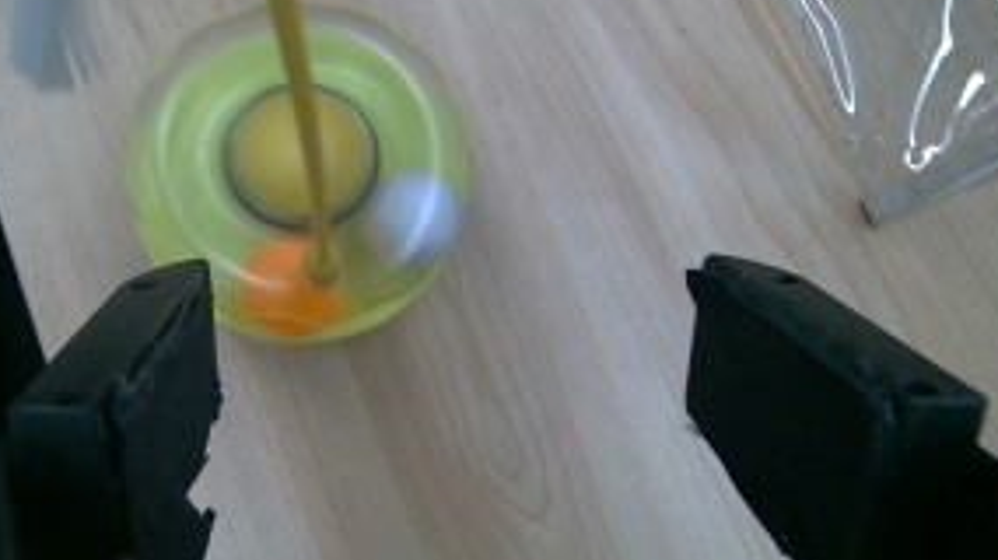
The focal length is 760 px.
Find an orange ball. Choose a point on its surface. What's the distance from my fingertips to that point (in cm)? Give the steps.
Where the fingertips would meet: at (451, 296), depth ≈ 11.2 cm
Orange ball: at (292, 306), depth ≈ 20.1 cm
Ahead = object depth - fingertip depth = 20.1 - 11.2 = 8.9 cm
Right of the fingertips ≈ -3.5 cm
Down from the fingertips ≈ 0.8 cm
Distance = √(ahead² + right² + down²) = √(8.9² + (-3.5)² + 0.8²) = 9.6 cm
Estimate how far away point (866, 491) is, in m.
0.07
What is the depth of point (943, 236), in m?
0.26
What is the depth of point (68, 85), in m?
0.24
